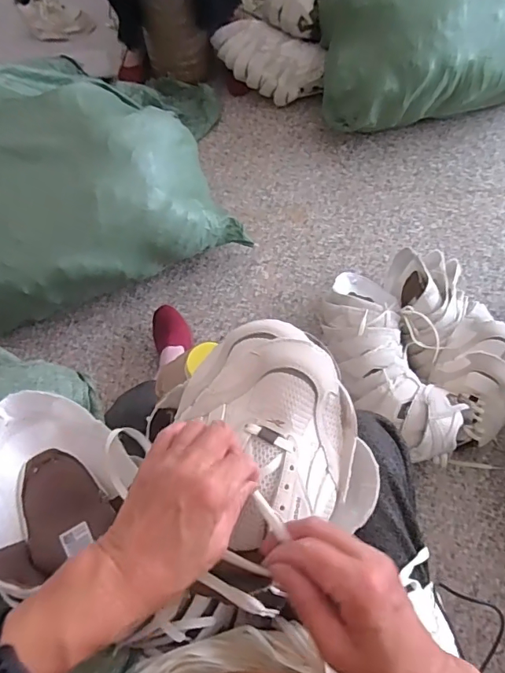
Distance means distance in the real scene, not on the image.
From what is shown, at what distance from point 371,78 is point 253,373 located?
3.101 feet

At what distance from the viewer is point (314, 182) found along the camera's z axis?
1.22 meters

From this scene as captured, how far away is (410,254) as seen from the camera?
1.04 meters

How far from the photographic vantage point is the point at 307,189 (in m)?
1.21

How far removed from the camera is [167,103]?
1313 mm

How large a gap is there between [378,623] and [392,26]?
44.53 inches

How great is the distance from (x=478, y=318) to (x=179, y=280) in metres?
0.66

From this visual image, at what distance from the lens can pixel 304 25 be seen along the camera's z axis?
4.026 ft

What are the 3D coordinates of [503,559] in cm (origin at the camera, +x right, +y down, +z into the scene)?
(44.5, 39.5, 81.4)

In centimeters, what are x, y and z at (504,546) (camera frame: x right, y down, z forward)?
(45.2, 37.5, 82.4)

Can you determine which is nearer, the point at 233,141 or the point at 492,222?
the point at 492,222

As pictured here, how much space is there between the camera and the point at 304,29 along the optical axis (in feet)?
4.05

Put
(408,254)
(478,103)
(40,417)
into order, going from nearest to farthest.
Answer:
(40,417)
(408,254)
(478,103)

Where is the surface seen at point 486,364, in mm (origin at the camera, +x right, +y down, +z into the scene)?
(401, 48, 788)

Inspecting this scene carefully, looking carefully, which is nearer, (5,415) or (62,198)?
(5,415)

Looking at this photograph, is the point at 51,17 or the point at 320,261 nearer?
the point at 320,261

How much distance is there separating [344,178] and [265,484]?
1033 mm

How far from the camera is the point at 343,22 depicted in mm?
1077

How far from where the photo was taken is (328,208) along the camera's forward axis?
1187mm

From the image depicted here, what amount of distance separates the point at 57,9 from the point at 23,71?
0.57 metres

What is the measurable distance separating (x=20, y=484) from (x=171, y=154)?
72.3cm

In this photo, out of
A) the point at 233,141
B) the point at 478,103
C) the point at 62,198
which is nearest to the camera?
the point at 62,198

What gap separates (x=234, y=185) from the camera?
1.24 m
